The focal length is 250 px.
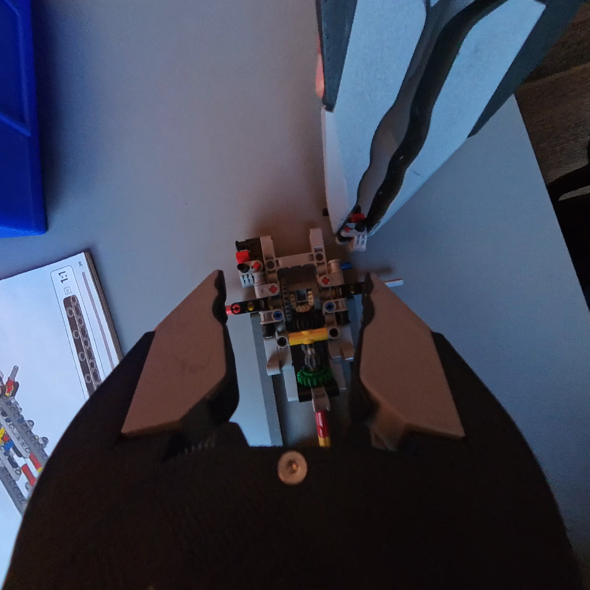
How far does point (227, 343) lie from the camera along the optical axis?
0.086m

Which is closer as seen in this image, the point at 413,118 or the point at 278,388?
the point at 413,118

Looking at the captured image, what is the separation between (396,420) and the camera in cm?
6.2

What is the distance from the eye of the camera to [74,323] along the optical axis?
17.7cm

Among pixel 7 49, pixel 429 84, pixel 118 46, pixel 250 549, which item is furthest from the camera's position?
pixel 118 46

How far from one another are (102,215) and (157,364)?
16.3cm

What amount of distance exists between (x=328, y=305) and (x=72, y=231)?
0.632 ft

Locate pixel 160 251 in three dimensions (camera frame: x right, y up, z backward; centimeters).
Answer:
(-9.8, 3.2, -18.0)

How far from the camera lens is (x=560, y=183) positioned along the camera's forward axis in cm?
43.0

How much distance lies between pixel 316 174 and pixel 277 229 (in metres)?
0.048

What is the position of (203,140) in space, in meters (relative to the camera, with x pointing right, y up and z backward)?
(-0.067, 0.112, -0.179)

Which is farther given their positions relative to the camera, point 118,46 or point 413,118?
point 118,46

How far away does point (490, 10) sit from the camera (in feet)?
0.272

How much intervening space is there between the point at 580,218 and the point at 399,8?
402mm

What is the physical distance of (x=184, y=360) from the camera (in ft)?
0.255

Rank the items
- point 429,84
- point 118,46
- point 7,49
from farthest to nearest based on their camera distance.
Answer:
point 118,46 > point 7,49 > point 429,84

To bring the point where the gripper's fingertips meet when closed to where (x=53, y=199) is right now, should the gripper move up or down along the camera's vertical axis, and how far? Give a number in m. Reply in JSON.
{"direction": "up", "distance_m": 0.055}

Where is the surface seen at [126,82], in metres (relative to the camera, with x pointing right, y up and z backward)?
(-0.123, 0.155, -0.181)

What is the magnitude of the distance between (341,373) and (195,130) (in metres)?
0.201

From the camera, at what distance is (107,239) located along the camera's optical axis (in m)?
0.181

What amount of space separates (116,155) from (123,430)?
0.202 meters

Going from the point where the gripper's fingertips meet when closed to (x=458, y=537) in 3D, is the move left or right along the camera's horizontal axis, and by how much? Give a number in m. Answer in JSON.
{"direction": "right", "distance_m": 0.028}

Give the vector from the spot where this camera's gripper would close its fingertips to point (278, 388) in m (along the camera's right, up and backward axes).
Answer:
(-0.011, -0.081, -0.024)

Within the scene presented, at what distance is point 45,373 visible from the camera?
0.177m

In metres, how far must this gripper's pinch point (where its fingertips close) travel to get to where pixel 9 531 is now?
0.271

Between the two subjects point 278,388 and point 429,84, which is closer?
point 429,84

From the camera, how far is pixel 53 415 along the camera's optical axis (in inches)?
6.92
